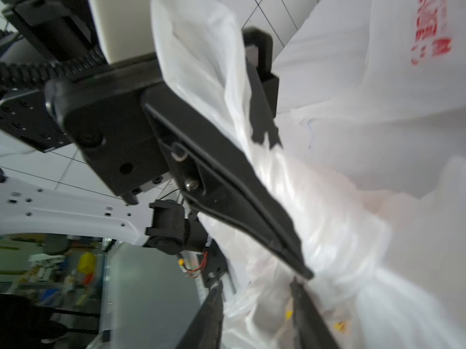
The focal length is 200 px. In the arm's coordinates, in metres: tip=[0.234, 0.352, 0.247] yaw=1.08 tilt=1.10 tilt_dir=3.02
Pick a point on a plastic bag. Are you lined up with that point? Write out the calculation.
Plastic bag: pixel (455, 53)
Where the gripper would land if it went straight down: (362, 302)
Error right in the picture ≈ 0.185 m
Error up in the picture ≈ 0.270 m
Picture right, in the arm's axes = (cos(yaw), sin(yaw)) = (cos(1.08), sin(1.08)) = (0.471, 0.882)
Picture up, in the arm's axes = (-sin(yaw), cos(yaw)) = (-0.882, 0.471)
Move = error right × picture right + error up × picture up = 0.185 × (0.471, 0.882) + 0.270 × (-0.882, 0.471) = (-0.151, 0.290) m
New position = tip + move = (0.234, 0.352) + (-0.151, 0.290) = (0.083, 0.642) m
Length of the move = √((-0.151)² + 0.290²) = 0.327 m
Lined up (within 0.02 m)? 0.327 ≥ 0.02, so no
